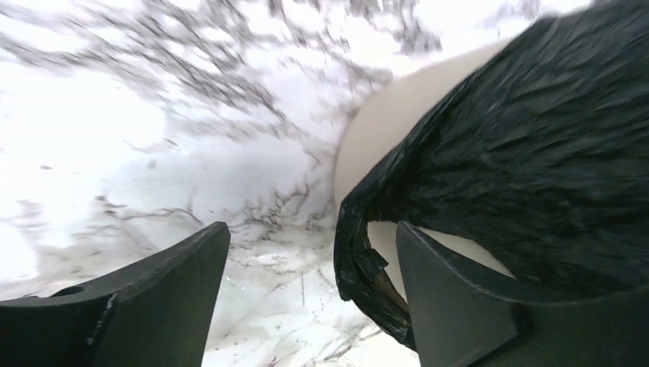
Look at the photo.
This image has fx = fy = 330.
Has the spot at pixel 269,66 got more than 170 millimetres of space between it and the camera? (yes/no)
Yes
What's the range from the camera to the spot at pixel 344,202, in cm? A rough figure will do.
19 centimetres.
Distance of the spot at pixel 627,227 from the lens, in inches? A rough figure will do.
4 inches.
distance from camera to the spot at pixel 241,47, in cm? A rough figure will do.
It's 24 centimetres away.
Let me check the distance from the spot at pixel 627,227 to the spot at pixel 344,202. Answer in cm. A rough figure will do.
12 centimetres or so.
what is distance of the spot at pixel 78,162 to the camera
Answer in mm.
Estimated at 199 millimetres.
